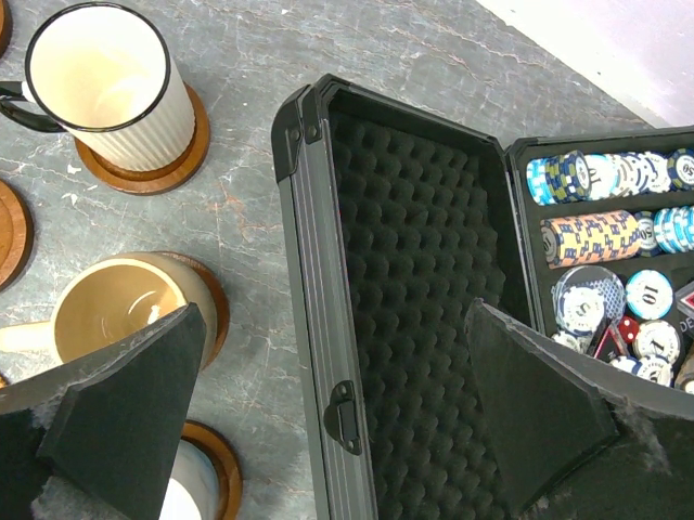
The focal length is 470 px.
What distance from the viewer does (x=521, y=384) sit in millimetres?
108

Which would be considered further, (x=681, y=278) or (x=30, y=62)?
(x=681, y=278)

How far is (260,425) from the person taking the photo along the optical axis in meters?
0.383

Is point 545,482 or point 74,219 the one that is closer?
point 545,482

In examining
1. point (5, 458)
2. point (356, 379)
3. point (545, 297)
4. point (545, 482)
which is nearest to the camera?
point (5, 458)

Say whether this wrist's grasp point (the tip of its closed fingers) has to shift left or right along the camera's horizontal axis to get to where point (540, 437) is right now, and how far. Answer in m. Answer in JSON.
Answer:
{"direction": "right", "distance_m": 0.045}

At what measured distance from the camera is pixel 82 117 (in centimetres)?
30.5

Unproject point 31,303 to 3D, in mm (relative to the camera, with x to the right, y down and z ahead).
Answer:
(-254, 35, 371)

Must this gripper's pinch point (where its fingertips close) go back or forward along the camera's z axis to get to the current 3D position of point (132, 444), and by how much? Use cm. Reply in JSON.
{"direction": "back", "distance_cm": 5.3}

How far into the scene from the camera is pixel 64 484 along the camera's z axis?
7.2 centimetres

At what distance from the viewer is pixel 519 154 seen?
0.383 metres

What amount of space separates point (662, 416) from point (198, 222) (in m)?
0.376

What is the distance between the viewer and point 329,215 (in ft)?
0.727

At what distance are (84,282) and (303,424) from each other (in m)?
0.202

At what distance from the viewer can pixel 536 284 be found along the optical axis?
1.214 ft

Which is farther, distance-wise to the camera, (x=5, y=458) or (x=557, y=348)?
(x=557, y=348)

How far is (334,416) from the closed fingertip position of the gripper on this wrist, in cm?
7.9

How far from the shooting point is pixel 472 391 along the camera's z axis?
1.063 feet

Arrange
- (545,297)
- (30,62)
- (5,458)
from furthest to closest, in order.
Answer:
1. (545,297)
2. (30,62)
3. (5,458)

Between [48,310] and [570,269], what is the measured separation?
42.1 centimetres

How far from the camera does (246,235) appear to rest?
0.399 metres

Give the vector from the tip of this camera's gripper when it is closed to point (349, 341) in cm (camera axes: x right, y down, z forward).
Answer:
(0.5, 2.0, 6.4)

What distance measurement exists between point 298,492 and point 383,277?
0.707ft

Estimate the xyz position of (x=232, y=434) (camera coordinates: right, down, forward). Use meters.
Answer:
(-0.093, 0.143, 0.379)

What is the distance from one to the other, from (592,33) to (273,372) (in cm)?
42.7

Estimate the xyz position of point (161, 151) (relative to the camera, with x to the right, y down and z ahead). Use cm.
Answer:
(-14.2, -8.3, 35.4)

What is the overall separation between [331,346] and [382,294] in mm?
59
